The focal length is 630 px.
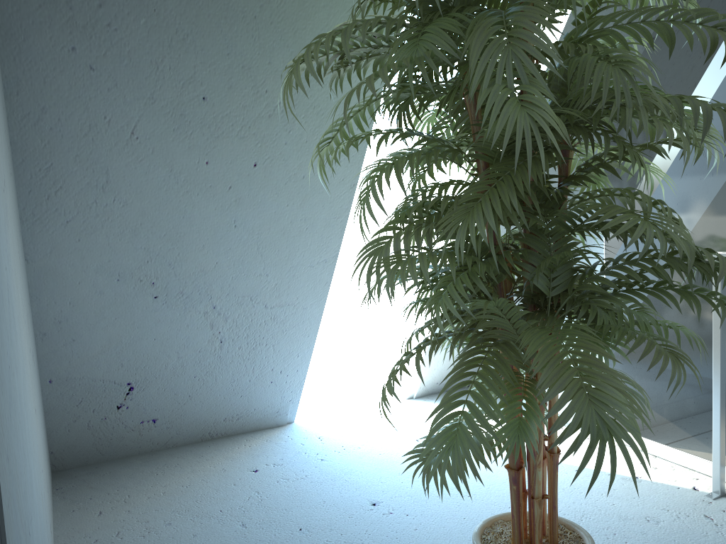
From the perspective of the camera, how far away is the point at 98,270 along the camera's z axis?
2.14 meters

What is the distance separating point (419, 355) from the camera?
1464 millimetres

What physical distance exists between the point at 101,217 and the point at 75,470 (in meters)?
1.33

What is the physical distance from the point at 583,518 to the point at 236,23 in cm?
191

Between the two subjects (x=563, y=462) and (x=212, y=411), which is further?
(x=212, y=411)

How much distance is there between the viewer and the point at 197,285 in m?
2.36

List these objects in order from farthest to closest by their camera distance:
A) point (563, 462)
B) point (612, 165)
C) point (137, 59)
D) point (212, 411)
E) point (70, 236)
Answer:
1. point (212, 411)
2. point (563, 462)
3. point (70, 236)
4. point (137, 59)
5. point (612, 165)

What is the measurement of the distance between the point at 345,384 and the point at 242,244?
1.60 metres

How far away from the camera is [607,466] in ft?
8.22

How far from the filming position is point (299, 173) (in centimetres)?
221

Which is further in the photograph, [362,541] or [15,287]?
[362,541]

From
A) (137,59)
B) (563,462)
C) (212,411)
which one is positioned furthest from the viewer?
(212,411)

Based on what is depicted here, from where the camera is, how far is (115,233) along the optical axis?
2.07 m

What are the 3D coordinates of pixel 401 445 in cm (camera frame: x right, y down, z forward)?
(17, 78, 283)

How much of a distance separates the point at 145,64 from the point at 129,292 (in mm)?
857

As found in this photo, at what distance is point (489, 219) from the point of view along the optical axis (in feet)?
3.86

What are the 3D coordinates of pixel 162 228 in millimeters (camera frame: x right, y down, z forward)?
(-680, -148, 2127)

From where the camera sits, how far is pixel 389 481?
247 centimetres

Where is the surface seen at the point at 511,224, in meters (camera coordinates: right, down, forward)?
(0.33, -0.11, 1.38)

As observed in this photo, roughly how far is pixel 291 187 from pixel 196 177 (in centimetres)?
34

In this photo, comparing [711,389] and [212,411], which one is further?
[212,411]

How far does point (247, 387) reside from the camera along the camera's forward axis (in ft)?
9.46

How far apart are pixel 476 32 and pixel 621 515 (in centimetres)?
173
